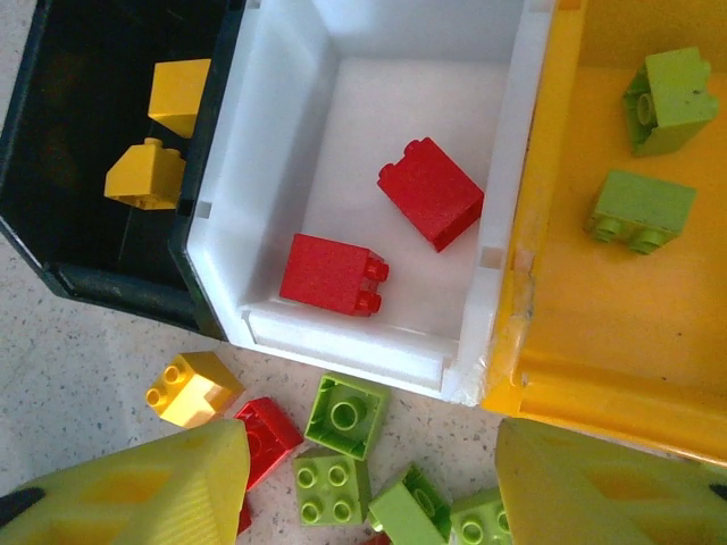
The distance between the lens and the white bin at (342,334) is 7.5 inches.
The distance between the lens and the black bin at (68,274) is 9.5 inches.
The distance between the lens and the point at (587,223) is 7.7 inches.
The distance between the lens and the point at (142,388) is 10.5 inches.
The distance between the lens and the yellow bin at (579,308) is 8.0 inches.
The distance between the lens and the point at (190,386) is 8.9 inches.
